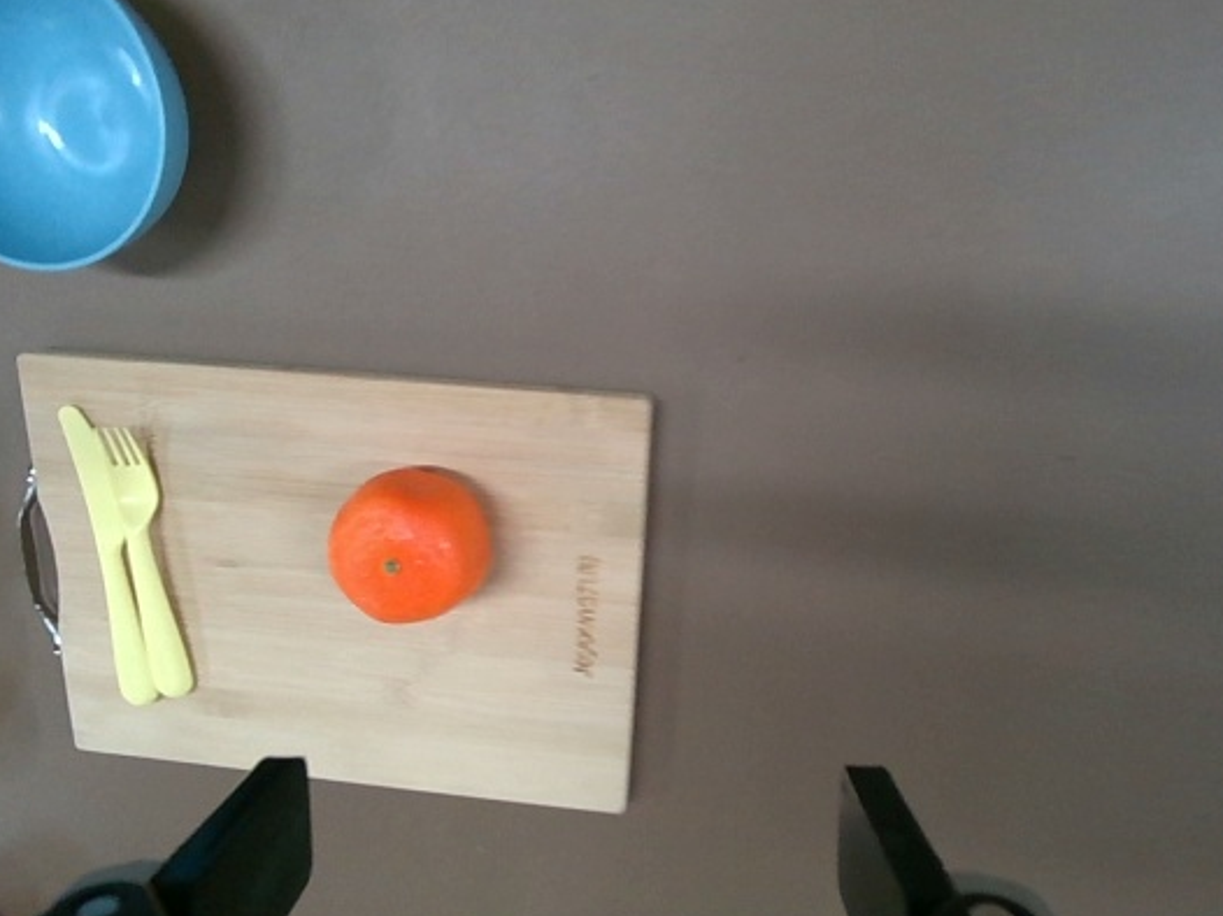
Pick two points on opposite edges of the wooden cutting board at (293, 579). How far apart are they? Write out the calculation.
Physical size: about 32.3 cm
Endpoints: (56, 562), (638, 604)
Size in the image = sqrt((638 - 56)^2 + (604 - 562)^2) = 584 px
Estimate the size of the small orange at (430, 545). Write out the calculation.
Physical size: about 7.6 cm
Endpoints: (329, 545), (491, 545)
Size in the image = 491 - 329 = 162 px
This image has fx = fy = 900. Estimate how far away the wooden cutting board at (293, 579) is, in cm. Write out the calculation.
Distance = focal length * physical size / size in the image = 900 * 32.3 / 584 = 49.8 cm
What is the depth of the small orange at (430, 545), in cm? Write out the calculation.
Distance = focal length * physical size / size in the image = 900 * 7.6 / 162 = 42.2 cm
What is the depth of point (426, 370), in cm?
45.7
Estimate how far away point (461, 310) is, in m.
0.45
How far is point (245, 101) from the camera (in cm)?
42.7
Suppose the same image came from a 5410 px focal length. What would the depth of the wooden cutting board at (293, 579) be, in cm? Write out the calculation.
Distance = focal length * physical size / size in the image = 5410 * 32.3 / 584 = 299.2 cm
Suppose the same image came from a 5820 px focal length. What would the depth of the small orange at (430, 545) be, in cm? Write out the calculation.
Distance = focal length * physical size / size in the image = 5820 * 7.6 / 162 = 273.0 cm
